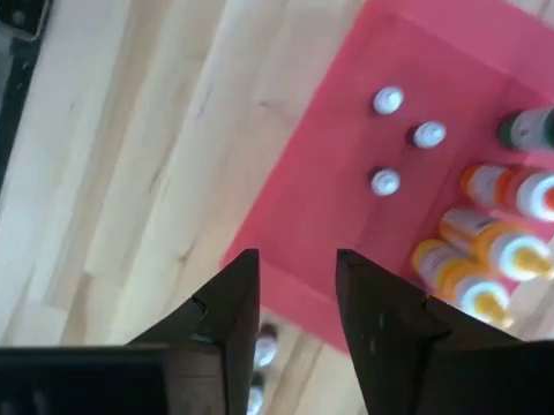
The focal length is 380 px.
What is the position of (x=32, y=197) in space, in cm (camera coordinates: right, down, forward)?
(-22.6, -0.9, 33.9)

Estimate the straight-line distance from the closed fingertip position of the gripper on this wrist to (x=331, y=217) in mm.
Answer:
219

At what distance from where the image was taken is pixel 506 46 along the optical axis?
295 millimetres

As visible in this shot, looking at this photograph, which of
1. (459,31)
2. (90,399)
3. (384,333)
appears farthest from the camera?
(459,31)

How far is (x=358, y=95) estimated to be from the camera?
0.31m

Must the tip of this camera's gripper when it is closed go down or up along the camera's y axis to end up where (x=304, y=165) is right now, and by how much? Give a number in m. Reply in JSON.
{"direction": "up", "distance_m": 0.054}

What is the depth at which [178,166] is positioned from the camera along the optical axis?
32.7 centimetres

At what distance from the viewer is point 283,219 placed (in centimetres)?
32.7

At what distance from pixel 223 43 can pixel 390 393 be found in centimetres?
29.9

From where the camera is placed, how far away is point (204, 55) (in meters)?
0.31

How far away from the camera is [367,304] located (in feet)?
0.28

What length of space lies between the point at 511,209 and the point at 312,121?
158 mm

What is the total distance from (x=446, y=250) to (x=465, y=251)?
0.065 feet

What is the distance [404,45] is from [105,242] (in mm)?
309

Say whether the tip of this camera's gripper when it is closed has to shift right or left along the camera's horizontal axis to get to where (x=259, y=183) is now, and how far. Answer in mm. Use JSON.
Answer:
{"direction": "left", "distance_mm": 24}

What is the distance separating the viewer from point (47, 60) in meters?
0.32

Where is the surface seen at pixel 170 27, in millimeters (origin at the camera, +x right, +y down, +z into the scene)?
(-89, -151, 309)

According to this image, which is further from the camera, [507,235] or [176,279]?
[176,279]

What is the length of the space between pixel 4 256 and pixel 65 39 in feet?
0.69

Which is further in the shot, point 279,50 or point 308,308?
point 308,308

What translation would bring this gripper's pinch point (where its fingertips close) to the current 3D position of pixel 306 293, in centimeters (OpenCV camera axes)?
(1.8, 5.9, 22.7)

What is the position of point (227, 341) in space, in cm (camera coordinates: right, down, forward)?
(-0.8, 2.1, 5.9)

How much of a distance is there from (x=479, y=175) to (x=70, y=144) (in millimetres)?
340

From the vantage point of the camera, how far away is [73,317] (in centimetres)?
35.5

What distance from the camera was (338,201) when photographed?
322mm

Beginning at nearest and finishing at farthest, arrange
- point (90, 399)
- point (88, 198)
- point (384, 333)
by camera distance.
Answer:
point (90, 399) < point (384, 333) < point (88, 198)

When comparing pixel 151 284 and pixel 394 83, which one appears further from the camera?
pixel 151 284
